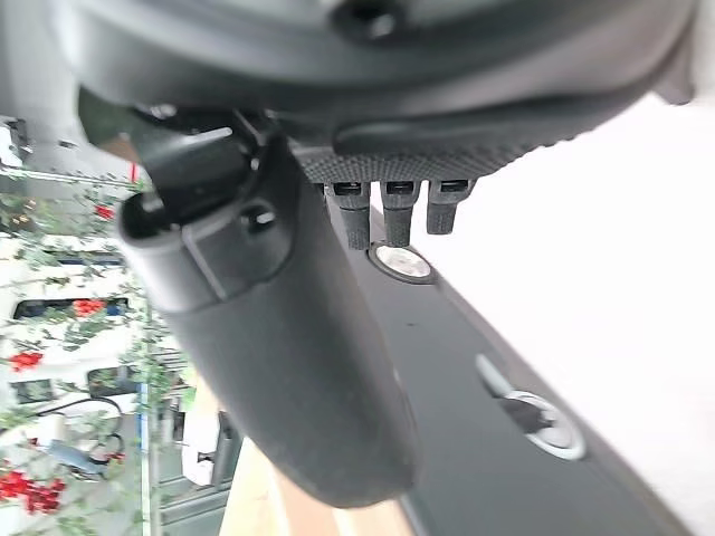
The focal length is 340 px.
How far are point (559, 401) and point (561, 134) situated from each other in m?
0.691

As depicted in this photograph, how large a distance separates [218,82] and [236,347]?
0.039 m

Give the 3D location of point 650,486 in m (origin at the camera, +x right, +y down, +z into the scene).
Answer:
(0.462, 0.327, 0.508)

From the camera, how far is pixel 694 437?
1.536ft

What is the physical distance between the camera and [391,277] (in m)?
0.811

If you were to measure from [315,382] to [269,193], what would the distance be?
3.4 cm

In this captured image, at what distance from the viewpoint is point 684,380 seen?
47.9cm

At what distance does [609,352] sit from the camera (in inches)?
22.04

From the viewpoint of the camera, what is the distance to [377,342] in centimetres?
7.5

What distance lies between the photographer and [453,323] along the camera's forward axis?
2.364 ft

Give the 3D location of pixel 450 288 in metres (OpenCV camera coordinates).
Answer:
(0.243, 0.029, 0.845)

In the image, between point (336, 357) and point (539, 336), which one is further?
point (539, 336)

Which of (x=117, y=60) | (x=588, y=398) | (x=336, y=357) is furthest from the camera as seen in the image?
(x=588, y=398)

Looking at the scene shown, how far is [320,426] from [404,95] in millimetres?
59

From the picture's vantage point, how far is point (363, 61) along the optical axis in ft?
0.145

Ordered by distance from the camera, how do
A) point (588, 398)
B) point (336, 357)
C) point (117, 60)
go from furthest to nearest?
point (588, 398) > point (336, 357) > point (117, 60)

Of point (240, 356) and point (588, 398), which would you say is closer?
point (240, 356)

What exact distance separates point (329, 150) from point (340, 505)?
0.082 meters

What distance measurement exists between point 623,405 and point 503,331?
0.784 feet

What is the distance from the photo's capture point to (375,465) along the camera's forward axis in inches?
2.91

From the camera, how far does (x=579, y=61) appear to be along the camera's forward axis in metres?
0.047

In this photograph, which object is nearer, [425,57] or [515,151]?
[425,57]

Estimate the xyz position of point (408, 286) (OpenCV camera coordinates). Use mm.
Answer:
(128, 22, 797)
